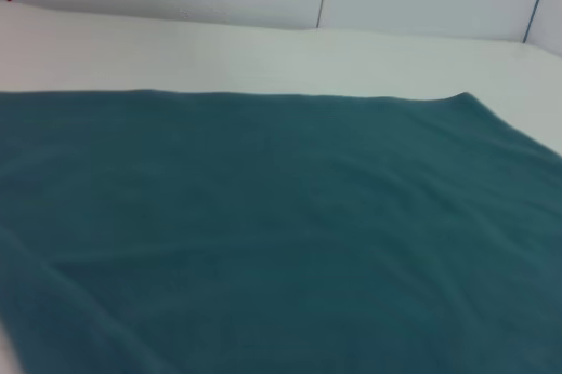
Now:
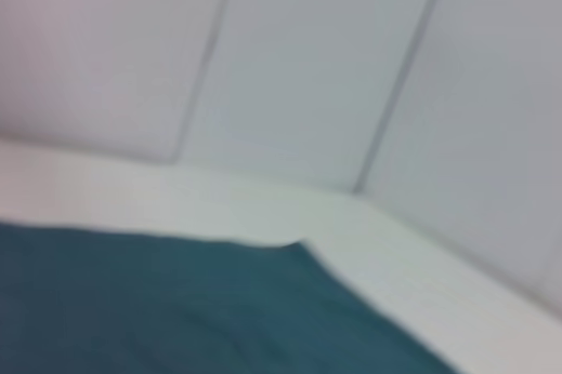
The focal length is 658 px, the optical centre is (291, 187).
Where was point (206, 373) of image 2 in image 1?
[373, 227]
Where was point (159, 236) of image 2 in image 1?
[310, 98]
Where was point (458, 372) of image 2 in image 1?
out of view
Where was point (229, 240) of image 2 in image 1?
[384, 99]
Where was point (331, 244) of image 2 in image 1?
[500, 97]
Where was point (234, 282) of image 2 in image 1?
[394, 139]
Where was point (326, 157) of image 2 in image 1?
[487, 3]
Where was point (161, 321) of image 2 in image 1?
[321, 178]
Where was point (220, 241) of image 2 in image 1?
[375, 100]
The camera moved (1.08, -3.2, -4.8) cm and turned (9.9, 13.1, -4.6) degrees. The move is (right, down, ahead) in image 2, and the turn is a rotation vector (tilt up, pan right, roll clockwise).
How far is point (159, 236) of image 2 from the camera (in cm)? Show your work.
In image 1: (310, 98)
Lens distortion: small
Corrected for the turn = (310, 98) rotated by (-9.9, -13.1, 4.6) degrees = (161, 208)
Parallax in y = 208 − 236 = -28 px
Pixels from centre = 208 − 187 = 21 px
Depth = (focal length × move down − pixels from centre × move ahead) ÷ parallax = (658 × (-3.2) − 21 × (-4.8)) ÷ (-28) = (-2105.6 − (-100.8)) ÷ (-28) = -2004.8 ÷ (-28) = 71.6 cm
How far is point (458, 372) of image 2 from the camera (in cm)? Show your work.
In image 1: out of view, so can't triangulate
Estimated depth ≈ 63.9 cm
